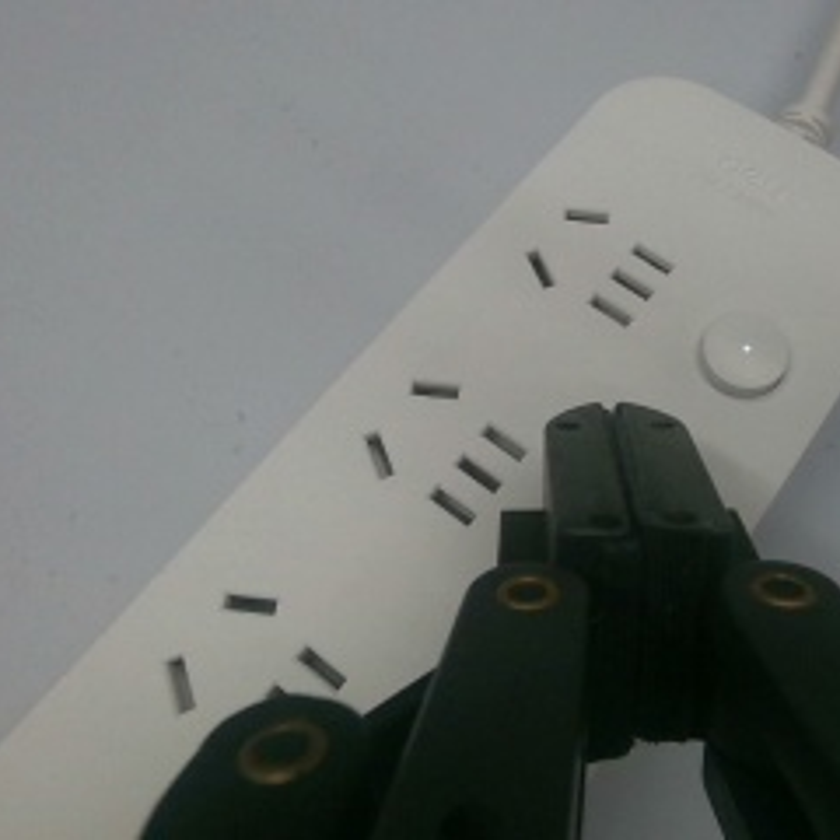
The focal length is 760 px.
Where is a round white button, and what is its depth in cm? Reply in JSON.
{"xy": [743, 344], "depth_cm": 12.3}
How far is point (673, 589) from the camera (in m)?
0.07
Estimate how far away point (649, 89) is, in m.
0.14
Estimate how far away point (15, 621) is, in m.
0.14
